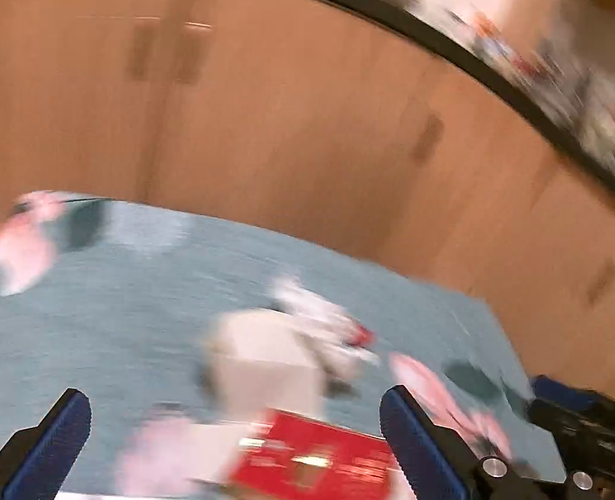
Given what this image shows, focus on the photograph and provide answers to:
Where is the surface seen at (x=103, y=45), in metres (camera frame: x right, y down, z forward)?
(-0.299, -0.340, 0.444)

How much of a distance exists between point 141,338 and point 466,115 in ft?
2.203

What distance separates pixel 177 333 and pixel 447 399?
22.3 cm

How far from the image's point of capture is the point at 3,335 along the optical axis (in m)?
0.152

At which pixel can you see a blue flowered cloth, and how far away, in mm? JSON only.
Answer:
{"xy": [105, 323], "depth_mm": 196}

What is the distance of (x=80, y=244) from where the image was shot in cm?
24.1

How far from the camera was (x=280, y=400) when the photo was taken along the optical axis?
20.5cm

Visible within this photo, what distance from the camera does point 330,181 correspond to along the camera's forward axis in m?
0.675

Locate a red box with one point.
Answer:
(314, 464)

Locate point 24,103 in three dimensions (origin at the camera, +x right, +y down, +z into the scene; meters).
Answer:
(-0.471, -0.280, 0.456)

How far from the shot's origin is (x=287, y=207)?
0.695 m

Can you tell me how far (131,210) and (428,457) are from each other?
1.014 ft

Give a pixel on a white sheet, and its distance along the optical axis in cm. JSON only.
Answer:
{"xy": [264, 363], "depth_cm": 20.8}

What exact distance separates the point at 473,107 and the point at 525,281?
1.355ft

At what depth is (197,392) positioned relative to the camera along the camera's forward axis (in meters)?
0.188

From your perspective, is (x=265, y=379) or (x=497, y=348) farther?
(x=497, y=348)

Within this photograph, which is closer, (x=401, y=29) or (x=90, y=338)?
(x=90, y=338)

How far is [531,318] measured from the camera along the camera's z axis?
71.1cm

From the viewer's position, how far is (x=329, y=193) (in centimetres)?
69.0

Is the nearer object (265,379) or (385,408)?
(385,408)
